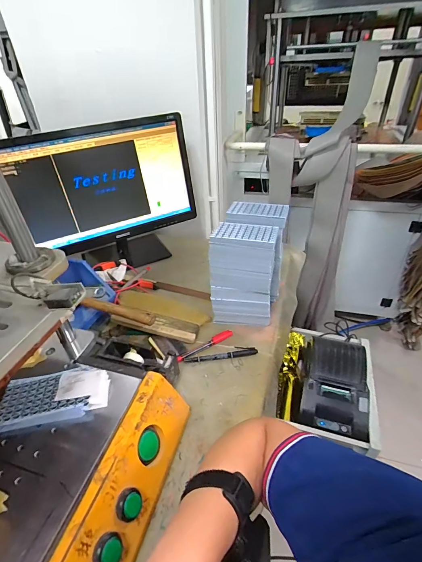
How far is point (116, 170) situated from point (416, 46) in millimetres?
1126

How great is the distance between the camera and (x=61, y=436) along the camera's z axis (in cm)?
39.0

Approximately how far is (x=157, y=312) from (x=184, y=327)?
2.88 inches

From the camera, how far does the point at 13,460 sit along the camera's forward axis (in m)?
0.36

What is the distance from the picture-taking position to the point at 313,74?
4.291 feet

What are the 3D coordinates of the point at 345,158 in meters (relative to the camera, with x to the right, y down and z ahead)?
(0.424, -0.386, 0.949)

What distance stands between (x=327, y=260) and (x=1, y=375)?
3.523 ft

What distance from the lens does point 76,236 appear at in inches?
29.73

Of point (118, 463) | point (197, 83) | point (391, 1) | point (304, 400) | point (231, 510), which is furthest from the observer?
point (391, 1)

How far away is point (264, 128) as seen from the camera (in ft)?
5.64

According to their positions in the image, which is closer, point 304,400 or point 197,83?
point 304,400

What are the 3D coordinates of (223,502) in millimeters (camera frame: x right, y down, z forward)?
(11, 199, 271)

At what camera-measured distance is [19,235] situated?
396 mm

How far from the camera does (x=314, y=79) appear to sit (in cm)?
135.6

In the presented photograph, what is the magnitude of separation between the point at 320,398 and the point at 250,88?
1.75 m

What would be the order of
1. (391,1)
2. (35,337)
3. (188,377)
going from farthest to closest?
(391,1), (188,377), (35,337)

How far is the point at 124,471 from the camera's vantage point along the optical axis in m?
0.36

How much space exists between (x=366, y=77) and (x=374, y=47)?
0.545 feet

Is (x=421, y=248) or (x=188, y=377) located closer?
(x=188, y=377)

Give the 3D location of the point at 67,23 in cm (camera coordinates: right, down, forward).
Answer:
(-37.8, -67.9, 79.6)

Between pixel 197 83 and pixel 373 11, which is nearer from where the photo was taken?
pixel 197 83

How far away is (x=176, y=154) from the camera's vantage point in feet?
2.59

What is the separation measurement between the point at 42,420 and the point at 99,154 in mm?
574
